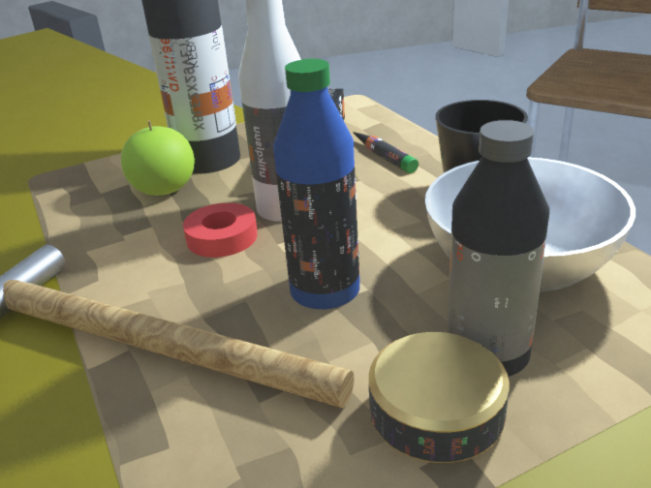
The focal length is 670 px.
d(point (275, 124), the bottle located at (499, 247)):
0.267 metres
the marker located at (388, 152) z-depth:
0.727 metres
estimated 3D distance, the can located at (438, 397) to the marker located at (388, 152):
0.384 metres
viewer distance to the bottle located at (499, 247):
0.395 metres
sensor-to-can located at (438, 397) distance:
0.392 metres
